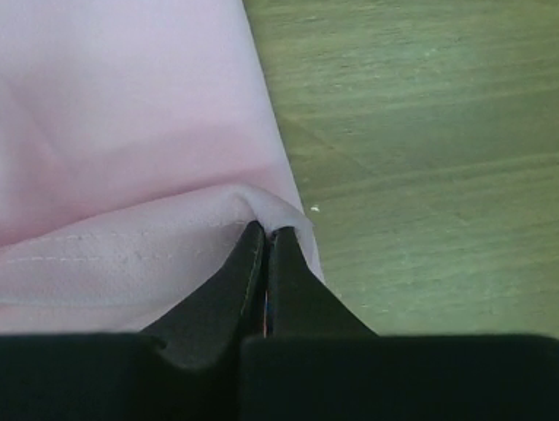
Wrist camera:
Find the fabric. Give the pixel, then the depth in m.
<72, 25>, 0.175 m
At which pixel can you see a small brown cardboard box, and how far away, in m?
I don't see a small brown cardboard box.
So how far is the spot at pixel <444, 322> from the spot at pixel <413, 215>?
Just about 0.044 m.
